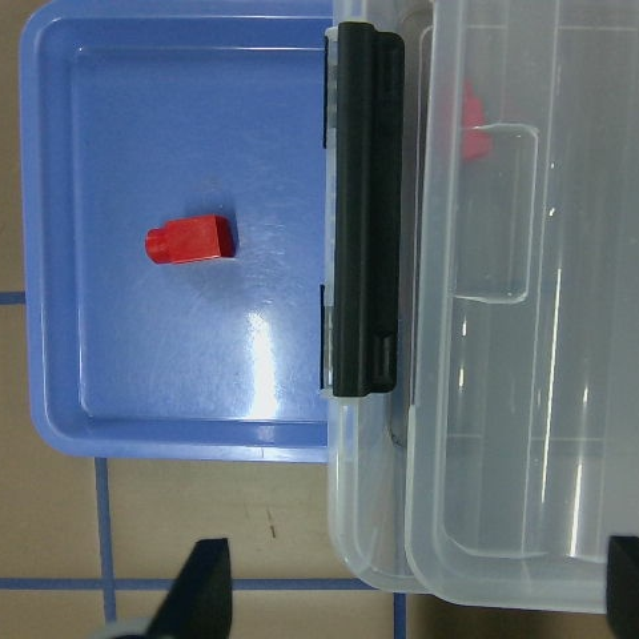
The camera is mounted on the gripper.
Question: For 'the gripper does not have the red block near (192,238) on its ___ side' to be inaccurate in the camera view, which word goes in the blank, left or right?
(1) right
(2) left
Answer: 2

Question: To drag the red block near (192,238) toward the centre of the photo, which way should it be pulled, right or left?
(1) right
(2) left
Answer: 1

